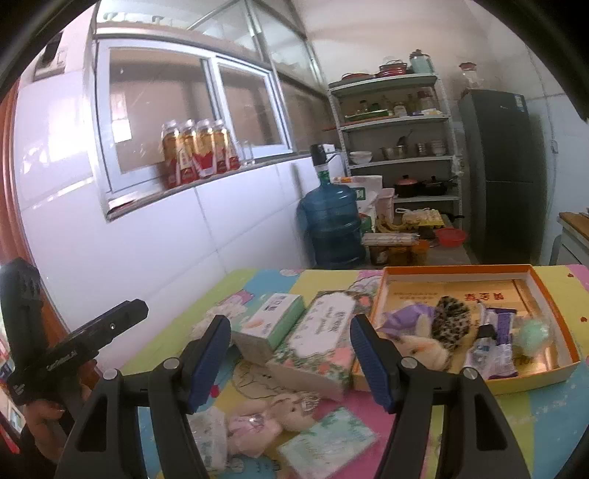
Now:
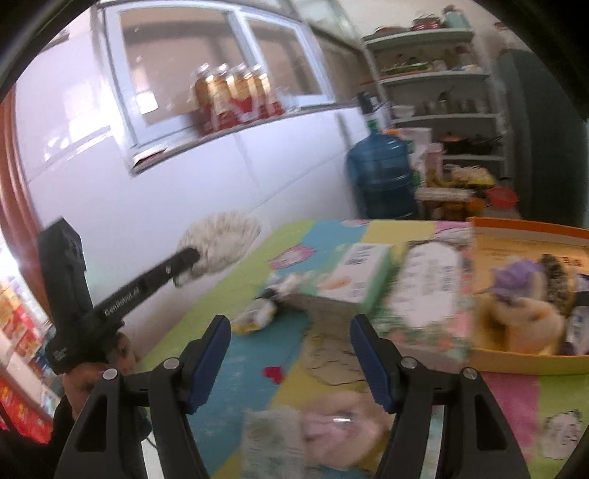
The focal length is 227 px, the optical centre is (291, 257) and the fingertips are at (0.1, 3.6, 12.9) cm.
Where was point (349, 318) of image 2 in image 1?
[262, 350]
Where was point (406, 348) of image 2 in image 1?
[294, 370]
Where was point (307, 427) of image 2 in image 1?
[230, 424]
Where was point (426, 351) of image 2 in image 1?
[308, 373]
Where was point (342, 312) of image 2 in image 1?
[258, 345]
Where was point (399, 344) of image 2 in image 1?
[289, 367]
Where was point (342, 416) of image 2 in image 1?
[253, 417]
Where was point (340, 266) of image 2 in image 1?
[259, 311]
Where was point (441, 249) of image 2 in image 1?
[342, 298]
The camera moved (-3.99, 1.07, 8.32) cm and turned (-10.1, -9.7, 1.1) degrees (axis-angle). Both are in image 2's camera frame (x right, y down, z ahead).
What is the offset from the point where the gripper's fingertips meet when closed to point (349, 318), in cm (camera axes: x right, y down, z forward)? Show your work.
Match in image 1: (262, 350)
Lens distortion: too large to triangulate
Depth by eye ≈ 19.5 cm
Right of the camera ≈ 5.2 cm
Down from the camera ≈ 5.6 cm
Offset = (right, down, depth) - fingertips = (5.2, 5.6, 19.5) - (0.1, 3.6, 12.9) = (5.1, 2.0, 6.6) cm
Between the fingers? no
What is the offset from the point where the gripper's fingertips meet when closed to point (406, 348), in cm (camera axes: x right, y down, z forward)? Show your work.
Match in image 1: (294, 370)
Lens distortion: too large to triangulate
Depth by eye ≈ 13.6 cm
Right of the camera ≈ 8.1 cm
Down from the camera ≈ 6.4 cm
Offset = (right, down, depth) - fingertips = (8.1, 6.4, 13.6) - (0.1, 3.6, 12.9) = (8.0, 2.8, 0.7) cm
Between the fingers? no
